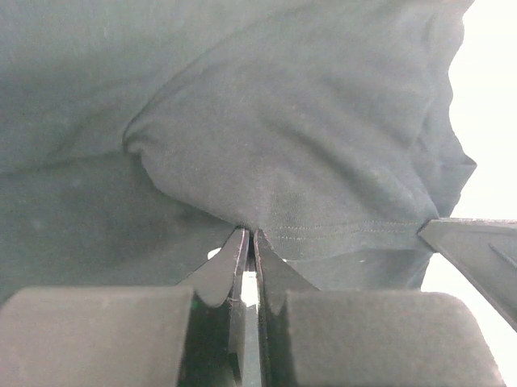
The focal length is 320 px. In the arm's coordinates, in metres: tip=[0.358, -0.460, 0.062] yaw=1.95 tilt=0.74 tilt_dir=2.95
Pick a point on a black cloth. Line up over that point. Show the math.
Black cloth: pixel (289, 118)
Spot straight below the gripper: (234, 223)
Error right in the picture: about 0.034 m
Error up in the picture: about 0.052 m
Picture right, in the arm's axes = (cos(yaw), sin(yaw)) = (cos(1.95), sin(1.95)) = (-0.370, 0.929)
Picture up, in the arm's axes = (-sin(yaw), cos(yaw)) = (-0.929, -0.370)
Move = error right * picture right + error up * picture up = 0.034 * (-0.370, 0.929) + 0.052 * (-0.929, -0.370) = (-0.061, 0.012) m
New position = tip + move = (0.358, -0.460) + (-0.061, 0.012) = (0.297, -0.448) m
Length of the move = sqrt((-0.061)^2 + 0.012^2) = 0.062 m
Already lined up (within 0.02 m)? 0.062 >= 0.02, so no
